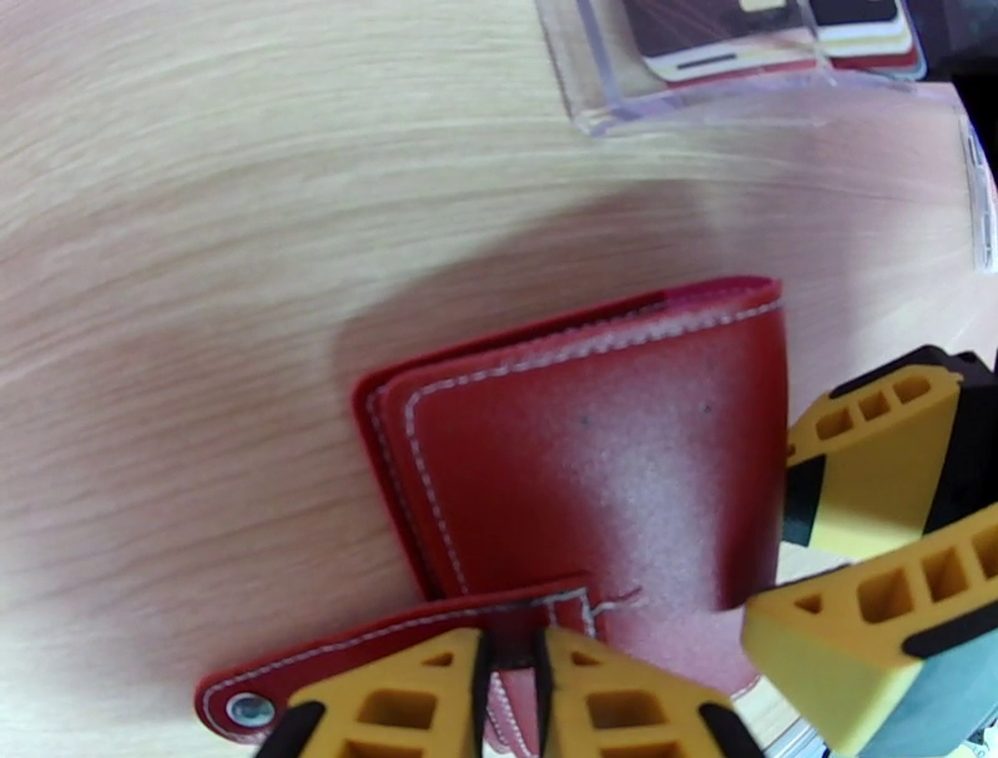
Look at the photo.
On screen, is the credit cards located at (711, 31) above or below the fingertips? Above
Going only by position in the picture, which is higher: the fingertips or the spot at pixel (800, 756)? The fingertips
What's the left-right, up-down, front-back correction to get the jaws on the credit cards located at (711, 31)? Right 3.6cm / up 10.9cm / forward 3.4cm
